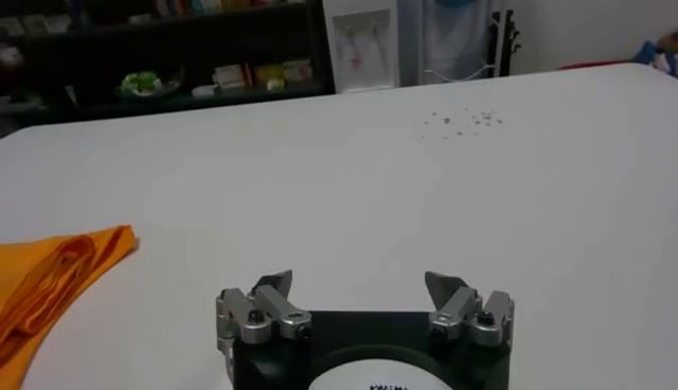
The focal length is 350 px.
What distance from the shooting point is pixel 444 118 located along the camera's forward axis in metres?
0.503

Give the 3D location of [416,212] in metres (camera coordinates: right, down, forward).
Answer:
(0.074, 0.016, 0.347)

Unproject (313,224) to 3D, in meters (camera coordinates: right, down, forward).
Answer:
(-0.030, 0.028, 0.354)

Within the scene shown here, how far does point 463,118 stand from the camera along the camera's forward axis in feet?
1.621

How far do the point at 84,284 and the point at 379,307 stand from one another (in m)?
0.281

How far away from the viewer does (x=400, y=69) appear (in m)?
1.875

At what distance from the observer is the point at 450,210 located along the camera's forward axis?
0.341 m

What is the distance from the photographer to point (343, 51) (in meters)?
1.510

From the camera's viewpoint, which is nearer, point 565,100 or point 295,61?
point 565,100

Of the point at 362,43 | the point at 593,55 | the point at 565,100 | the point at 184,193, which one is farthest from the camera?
the point at 593,55

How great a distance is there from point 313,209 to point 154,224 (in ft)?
0.604

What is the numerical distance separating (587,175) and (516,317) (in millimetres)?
203

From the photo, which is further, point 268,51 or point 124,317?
point 268,51

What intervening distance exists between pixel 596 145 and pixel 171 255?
48.1 centimetres

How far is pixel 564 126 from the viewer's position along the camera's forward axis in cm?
43.9

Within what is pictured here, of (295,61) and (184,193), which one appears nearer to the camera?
(184,193)

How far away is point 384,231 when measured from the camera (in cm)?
33.0

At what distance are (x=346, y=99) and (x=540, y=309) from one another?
47.0 centimetres

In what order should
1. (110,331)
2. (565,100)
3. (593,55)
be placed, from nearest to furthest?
(110,331)
(565,100)
(593,55)

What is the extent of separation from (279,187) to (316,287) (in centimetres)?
16.5

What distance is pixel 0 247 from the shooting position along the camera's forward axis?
0.391m

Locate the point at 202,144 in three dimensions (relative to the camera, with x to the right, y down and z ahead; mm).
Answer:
(-221, -82, 546)

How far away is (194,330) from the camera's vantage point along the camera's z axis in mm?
270
